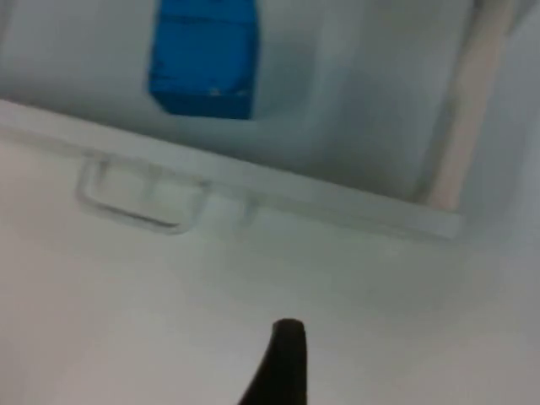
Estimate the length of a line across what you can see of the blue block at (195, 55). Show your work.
True size ≈ 5.3 cm
Edges: (151, 52), (257, 60)
Size in pixels = √((257 − 151)² + (60 − 52)²) = 106 px
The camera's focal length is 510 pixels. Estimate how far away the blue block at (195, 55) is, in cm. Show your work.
Depth = focal length × true size ÷ size in pixels = 510 × 5.3 ÷ 106 = 25.5 cm
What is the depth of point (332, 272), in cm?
30.2
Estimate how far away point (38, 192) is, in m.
0.31
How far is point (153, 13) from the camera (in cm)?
32.7
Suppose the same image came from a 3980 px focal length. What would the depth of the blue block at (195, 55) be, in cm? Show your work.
Depth = focal length × true size ÷ size in pixels = 3980 × 5.3 ÷ 106 = 199.0 cm
